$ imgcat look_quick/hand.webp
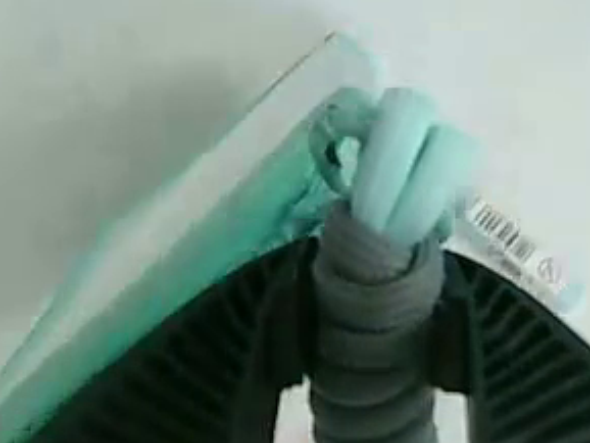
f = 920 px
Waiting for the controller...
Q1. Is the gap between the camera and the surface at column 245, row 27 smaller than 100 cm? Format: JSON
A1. {"result": true}

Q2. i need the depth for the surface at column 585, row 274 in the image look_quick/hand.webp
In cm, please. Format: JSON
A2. {"result_cm": 38.7}

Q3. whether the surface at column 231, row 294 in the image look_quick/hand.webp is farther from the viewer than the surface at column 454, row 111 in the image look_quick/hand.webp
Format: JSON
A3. {"result": false}

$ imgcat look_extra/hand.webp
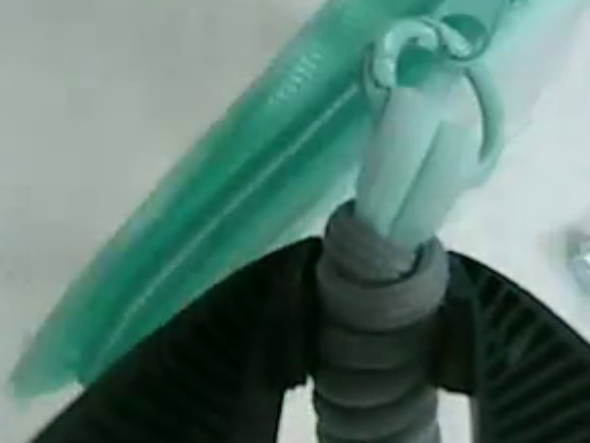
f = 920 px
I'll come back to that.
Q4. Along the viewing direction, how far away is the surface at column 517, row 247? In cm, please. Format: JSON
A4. {"result_cm": 34.2}

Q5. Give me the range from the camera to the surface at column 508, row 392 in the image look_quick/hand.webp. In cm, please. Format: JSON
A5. {"result_cm": 10.3}

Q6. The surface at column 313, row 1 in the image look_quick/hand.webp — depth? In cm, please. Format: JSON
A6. {"result_cm": 41.6}

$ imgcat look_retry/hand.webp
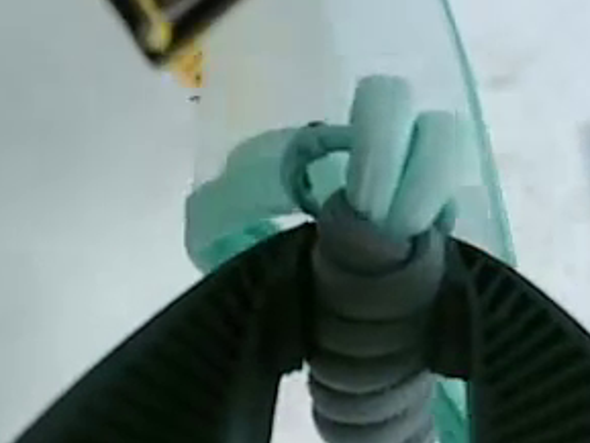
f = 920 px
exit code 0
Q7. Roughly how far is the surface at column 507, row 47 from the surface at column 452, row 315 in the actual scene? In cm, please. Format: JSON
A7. {"result_cm": 24.8}

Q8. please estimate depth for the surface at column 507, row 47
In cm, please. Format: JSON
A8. {"result_cm": 35.1}

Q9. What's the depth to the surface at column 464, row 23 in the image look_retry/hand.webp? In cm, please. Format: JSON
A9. {"result_cm": 34.4}

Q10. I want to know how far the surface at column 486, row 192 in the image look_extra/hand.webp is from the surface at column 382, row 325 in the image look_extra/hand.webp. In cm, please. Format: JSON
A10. {"result_cm": 23.3}

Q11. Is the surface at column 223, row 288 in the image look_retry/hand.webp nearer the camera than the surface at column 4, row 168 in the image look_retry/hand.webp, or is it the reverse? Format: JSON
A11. {"result": "surface at column 223, row 288 in the image look_retry/hand.webp"}

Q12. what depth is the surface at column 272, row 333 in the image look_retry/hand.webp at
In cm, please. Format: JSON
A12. {"result_cm": 12.2}

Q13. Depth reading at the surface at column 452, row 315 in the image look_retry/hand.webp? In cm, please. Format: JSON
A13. {"result_cm": 12.5}

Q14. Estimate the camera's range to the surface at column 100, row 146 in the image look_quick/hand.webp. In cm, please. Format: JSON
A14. {"result_cm": 38.3}

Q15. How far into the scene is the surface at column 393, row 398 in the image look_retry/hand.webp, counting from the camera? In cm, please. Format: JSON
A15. {"result_cm": 13.1}

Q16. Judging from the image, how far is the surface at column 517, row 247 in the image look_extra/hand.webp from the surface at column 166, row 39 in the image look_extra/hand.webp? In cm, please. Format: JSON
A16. {"result_cm": 15.0}

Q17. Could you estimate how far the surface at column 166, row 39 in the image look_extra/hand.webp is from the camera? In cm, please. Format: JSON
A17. {"result_cm": 33.6}

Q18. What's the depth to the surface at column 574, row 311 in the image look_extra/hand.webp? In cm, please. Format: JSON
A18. {"result_cm": 34.2}

